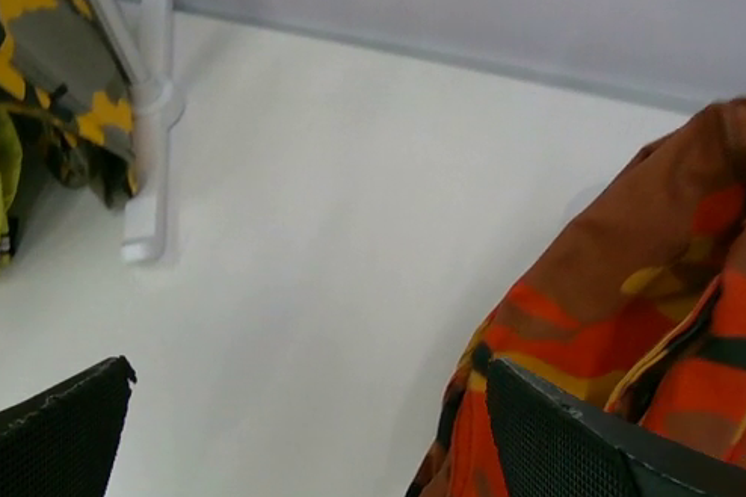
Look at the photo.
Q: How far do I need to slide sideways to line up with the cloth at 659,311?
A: Estimate: 18.5 centimeters right.
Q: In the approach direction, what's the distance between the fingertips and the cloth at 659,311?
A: The cloth at 659,311 is 11.0 centimeters ahead.
